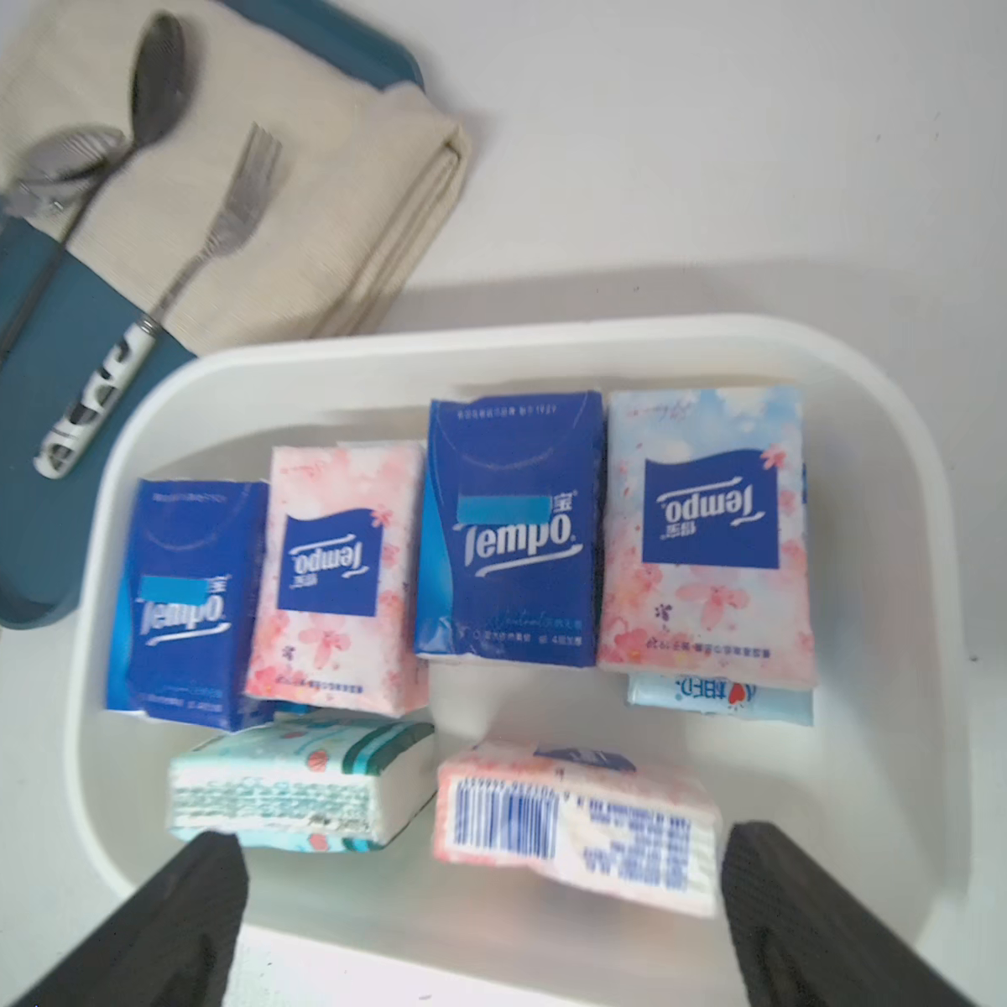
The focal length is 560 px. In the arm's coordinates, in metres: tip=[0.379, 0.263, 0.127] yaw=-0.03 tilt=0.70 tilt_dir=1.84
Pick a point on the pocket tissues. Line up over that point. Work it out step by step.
Pocket tissues: at (507, 531)
Where the gripper would land: (504, 775)
Offset right in the image ~ 0.002 m
Offset up in the image ~ 0.060 m
Image right, in the arm's axes = (cos(yaw), sin(yaw)) = (cos(-0.03), sin(-0.03)) = (1.000, -0.030)
Image up, in the arm's axes = (-sin(yaw), cos(yaw)) = (0.030, 1.000)
Move = offset right * image right + offset up * image up = 0.002 * (1.000, -0.030) + 0.060 * (0.030, 1.000) = (0.004, 0.060) m
New position = tip + move = (0.379, 0.263) + (0.004, 0.060) = (0.383, 0.323) m
Distance to move = sqrt(0.004**2 + 0.060**2) = 0.060 m
Lined up to begin with (within 0.02 m)? 0.060 >= 0.02, so no
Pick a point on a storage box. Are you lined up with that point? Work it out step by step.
Storage box: at (471, 342)
Where the gripper would land: (504, 775)
Offset right in the image ~ -0.006 m
Offset up in the image ~ 0.110 m
Image right, in the arm's axes = (cos(yaw), sin(yaw)) = (cos(-0.03), sin(-0.03)) = (1.000, -0.030)
Image up, in the arm's axes = (-sin(yaw), cos(yaw)) = (0.030, 1.000)
Move = offset right * image right + offset up * image up = -0.006 * (1.000, -0.030) + 0.110 * (0.030, 1.000) = (-0.003, 0.110) m
New position = tip + move = (0.379, 0.263) + (-0.003, 0.110) = (0.376, 0.373) m
Distance to move = sqrt((-0.003)**2 + 0.110**2) = 0.110 m
Lined up (within 0.02 m)? 0.110 >= 0.02, so no
